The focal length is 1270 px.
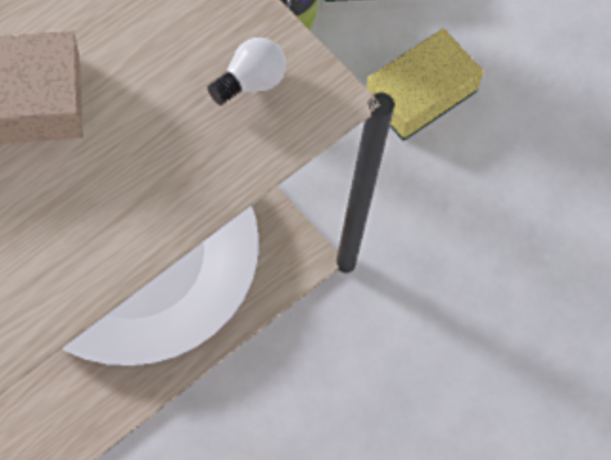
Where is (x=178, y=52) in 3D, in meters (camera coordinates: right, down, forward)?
(-0.085, -0.120, 0.855)

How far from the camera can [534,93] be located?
1183mm

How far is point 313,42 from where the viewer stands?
0.86 metres

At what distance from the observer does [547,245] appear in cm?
112.3

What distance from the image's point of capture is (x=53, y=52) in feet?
2.66

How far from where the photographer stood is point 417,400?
1.06 m

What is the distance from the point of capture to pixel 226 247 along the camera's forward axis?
3.564 feet

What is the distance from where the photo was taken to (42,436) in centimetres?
102.3

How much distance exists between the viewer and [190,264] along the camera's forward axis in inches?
42.76

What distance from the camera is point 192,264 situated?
108.6 centimetres
